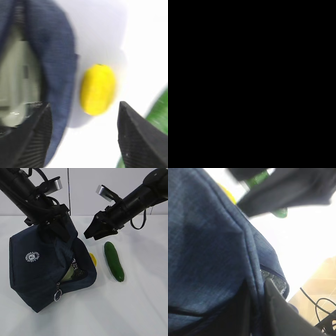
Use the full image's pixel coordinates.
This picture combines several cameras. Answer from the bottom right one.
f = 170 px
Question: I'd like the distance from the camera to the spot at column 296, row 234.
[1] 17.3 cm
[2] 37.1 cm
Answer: 2

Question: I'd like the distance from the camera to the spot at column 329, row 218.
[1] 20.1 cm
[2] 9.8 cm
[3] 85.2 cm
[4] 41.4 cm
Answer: 4

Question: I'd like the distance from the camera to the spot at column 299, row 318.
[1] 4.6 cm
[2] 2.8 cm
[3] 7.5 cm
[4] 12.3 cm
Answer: 3

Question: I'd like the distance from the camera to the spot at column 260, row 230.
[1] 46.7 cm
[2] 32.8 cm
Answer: 2

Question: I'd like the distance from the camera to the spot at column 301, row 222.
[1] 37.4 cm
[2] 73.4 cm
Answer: 1

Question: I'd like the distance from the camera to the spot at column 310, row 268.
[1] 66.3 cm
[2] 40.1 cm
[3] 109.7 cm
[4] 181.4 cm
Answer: 2

